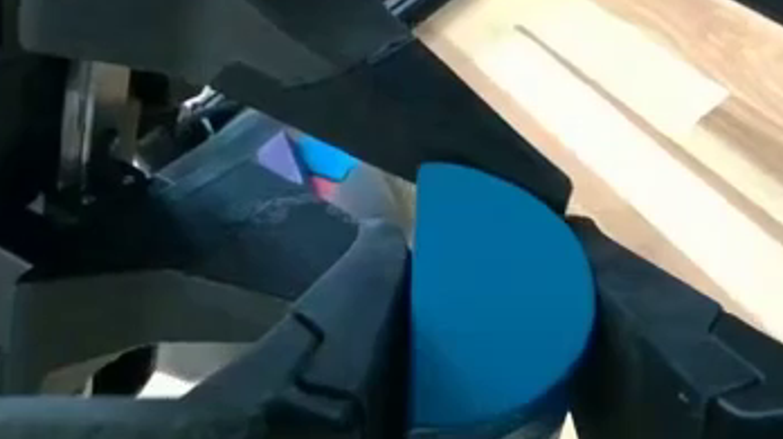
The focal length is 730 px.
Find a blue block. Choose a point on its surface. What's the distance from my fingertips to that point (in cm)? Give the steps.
Where the fingertips would meet: at (477, 259), depth: about 11.0 cm
Blue block: at (498, 309), depth: about 8.0 cm
Ahead = object depth - fingertip depth = 8.0 - 11.0 = -3.0 cm
Right of the fingertips: about 0.0 cm
Down from the fingertips: about 0.0 cm
Distance = sqrt(ahead^2 + right^2 + down^2) = sqrt((-3.0)^2 + 0.0^2 + 0.0^2) = 3.0 cm
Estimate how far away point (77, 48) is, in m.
0.10
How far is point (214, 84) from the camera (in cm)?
10.2
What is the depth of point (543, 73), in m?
0.48
